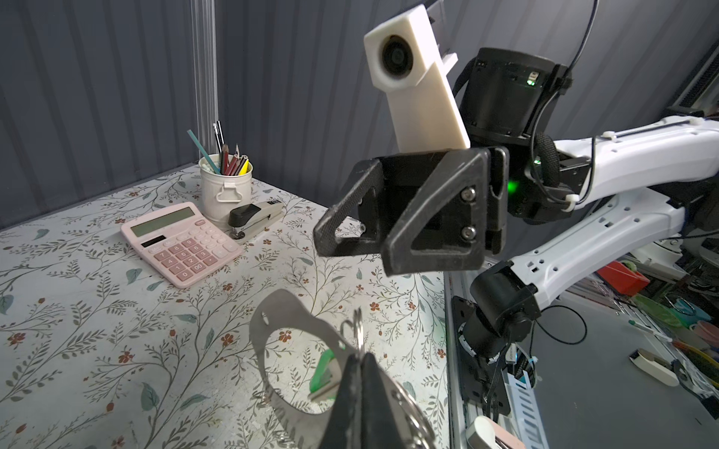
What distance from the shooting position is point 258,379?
0.316 meters

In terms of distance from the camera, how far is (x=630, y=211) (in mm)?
336

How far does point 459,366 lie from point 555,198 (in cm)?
29.1

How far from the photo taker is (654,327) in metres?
0.647

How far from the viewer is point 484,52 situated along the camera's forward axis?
0.195 meters

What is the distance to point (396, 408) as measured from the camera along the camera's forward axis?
0.358 ft

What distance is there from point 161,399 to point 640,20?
89.3 centimetres

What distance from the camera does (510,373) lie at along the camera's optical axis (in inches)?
16.59

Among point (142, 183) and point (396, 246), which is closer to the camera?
point (396, 246)

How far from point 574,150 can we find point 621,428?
42.9 cm

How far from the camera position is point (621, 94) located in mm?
491

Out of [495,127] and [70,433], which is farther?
[70,433]

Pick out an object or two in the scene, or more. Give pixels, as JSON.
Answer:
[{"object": "green-headed key", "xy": [325, 373]}, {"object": "wide thin metal hoop", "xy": [272, 324]}]

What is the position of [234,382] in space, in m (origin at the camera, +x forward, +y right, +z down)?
(0.306, -0.152, 0.179)

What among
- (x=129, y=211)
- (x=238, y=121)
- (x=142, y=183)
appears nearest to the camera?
(x=129, y=211)

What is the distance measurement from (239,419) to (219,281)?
0.202 m

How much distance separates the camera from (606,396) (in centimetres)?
43.3

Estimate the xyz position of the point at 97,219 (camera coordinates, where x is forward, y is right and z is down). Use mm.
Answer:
(448, -466, -8)
